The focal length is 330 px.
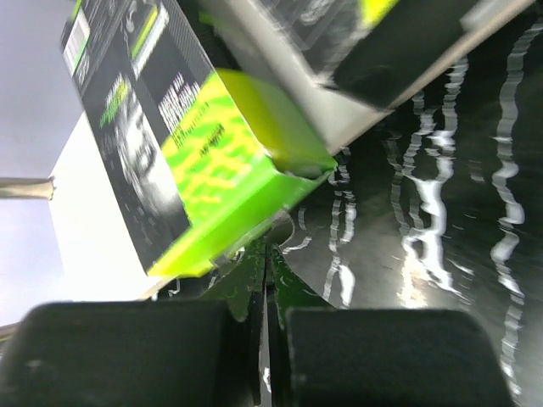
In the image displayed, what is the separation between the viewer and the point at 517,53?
164 mm

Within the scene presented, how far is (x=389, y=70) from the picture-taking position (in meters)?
0.114

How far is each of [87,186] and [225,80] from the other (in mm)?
261

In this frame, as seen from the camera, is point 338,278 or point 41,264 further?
point 41,264

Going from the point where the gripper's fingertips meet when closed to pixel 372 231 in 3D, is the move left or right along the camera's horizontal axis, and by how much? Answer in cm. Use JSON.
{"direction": "right", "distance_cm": 6.7}

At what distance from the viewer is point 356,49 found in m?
0.097

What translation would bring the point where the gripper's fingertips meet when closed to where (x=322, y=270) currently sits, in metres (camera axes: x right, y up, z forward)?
(0.038, -0.026, 0.089)

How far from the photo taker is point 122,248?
0.289 m

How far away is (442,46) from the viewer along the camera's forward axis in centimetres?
11.7

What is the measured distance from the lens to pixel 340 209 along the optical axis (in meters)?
0.228

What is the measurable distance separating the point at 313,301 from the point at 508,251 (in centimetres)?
14.1

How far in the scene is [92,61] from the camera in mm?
194

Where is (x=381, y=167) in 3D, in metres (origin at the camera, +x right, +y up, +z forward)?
(0.069, 0.025, 0.210)

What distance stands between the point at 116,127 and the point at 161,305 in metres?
0.167

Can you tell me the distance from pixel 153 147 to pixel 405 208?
14.7cm

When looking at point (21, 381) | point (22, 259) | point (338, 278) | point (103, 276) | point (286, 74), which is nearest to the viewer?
point (21, 381)

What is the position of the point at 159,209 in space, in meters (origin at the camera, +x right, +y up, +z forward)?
(-0.053, -0.002, 0.156)

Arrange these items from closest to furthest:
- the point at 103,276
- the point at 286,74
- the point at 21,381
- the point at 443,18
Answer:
1. the point at 21,381
2. the point at 443,18
3. the point at 286,74
4. the point at 103,276

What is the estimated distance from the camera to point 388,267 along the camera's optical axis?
8.21 inches

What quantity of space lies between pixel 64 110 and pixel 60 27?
107mm

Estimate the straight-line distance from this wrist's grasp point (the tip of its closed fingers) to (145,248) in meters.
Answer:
0.064

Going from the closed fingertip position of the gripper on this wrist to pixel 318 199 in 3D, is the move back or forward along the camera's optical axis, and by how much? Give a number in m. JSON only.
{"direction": "forward", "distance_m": 0.090}

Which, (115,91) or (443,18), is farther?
(115,91)

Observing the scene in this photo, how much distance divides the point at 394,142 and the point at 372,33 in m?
0.120

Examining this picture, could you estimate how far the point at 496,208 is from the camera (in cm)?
17.2

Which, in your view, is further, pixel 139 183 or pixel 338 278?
pixel 338 278

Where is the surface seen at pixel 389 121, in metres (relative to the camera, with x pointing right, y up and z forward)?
(0.073, 0.053, 0.205)
